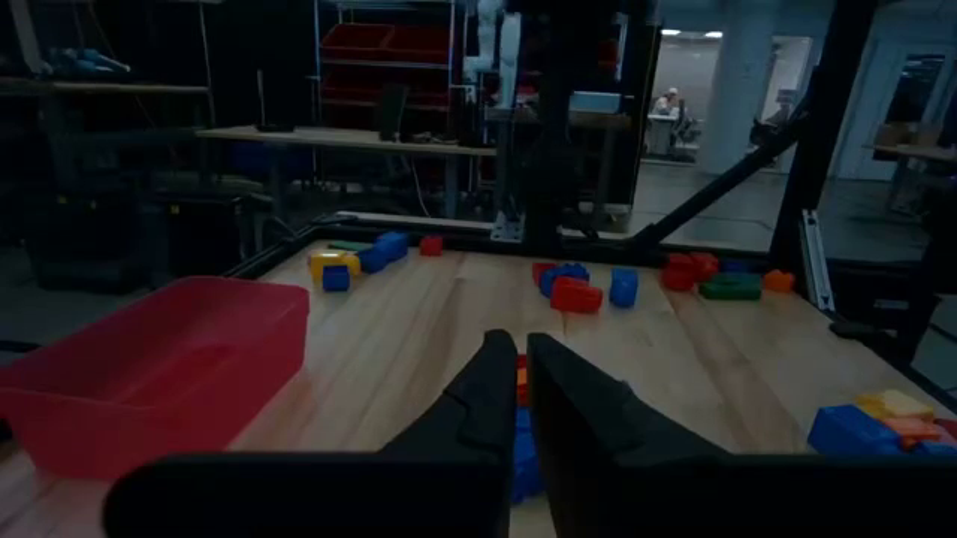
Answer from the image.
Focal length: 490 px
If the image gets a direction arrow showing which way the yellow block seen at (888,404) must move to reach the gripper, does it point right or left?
Left

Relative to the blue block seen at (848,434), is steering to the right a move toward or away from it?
Toward

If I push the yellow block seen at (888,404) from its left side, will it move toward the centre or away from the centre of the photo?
Away from the centre

